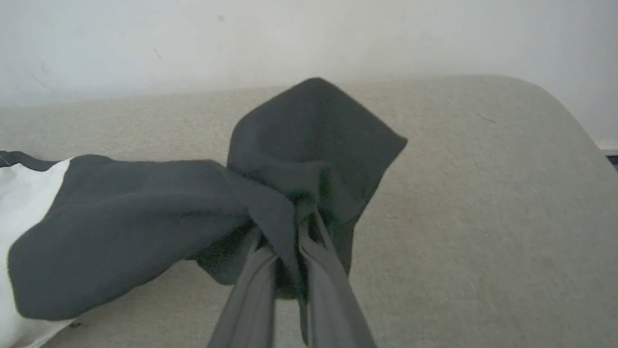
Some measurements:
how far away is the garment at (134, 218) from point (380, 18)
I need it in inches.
16.3
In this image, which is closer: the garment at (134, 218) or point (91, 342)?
garment at (134, 218)
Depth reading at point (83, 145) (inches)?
11.6
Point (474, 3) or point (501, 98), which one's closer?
point (501, 98)
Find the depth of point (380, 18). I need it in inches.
15.9
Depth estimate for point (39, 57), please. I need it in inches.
16.9
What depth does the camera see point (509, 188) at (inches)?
10.0
